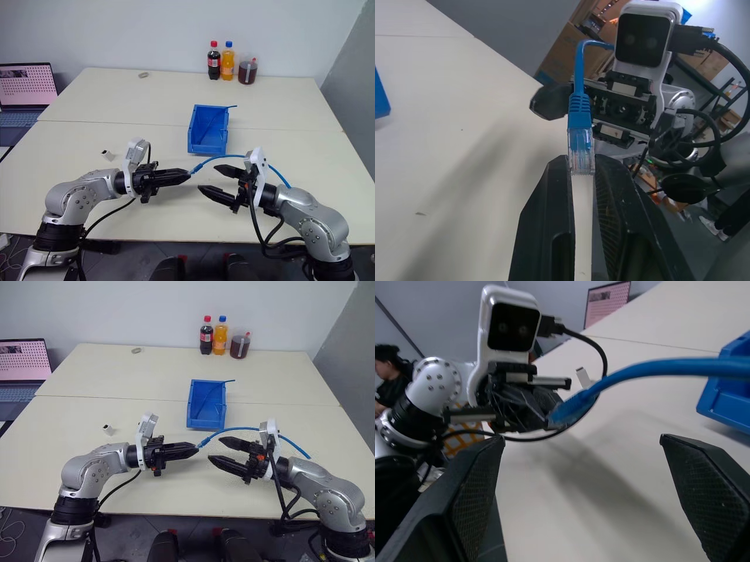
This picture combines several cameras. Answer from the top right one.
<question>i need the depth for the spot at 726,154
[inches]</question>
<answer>12 inches</answer>
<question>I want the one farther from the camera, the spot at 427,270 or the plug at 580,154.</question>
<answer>the spot at 427,270</answer>
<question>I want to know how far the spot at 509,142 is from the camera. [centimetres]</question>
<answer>32 centimetres</answer>
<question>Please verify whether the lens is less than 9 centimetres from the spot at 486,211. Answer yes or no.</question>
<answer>no</answer>
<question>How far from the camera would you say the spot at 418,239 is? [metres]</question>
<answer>0.16 metres</answer>
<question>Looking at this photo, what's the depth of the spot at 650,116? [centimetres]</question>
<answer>19 centimetres</answer>
